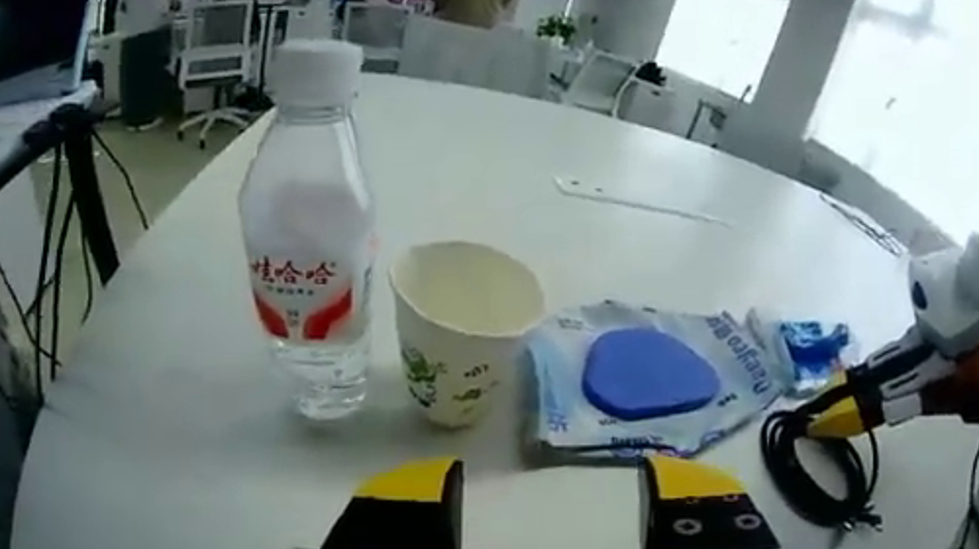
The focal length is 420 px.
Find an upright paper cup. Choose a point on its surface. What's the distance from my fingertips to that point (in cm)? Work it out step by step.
Where the fingertips would meet: at (543, 441), depth ~ 12.4 cm
Upright paper cup: at (463, 334), depth ~ 16.2 cm
Forward = object depth - fingertip depth = 16.2 - 12.4 = 3.8 cm
Right of the fingertips ~ -3.2 cm
Down from the fingertips ~ -2.9 cm
Distance = sqrt(forward**2 + right**2 + down**2) = sqrt(3.8**2 + (-3.2)**2 + (-2.9)**2) = 5.8 cm
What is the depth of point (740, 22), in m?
3.027
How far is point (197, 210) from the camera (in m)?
0.283
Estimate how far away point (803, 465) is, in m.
0.249
